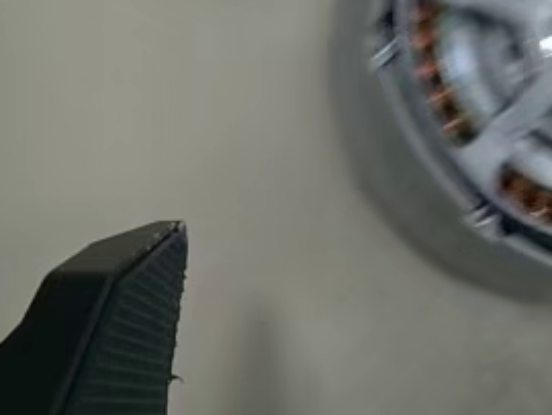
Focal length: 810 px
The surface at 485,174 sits 15 cm from the camera.
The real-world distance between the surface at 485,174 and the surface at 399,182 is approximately 2 cm.
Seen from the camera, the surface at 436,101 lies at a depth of 15 cm.
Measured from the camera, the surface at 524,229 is 15 cm away.
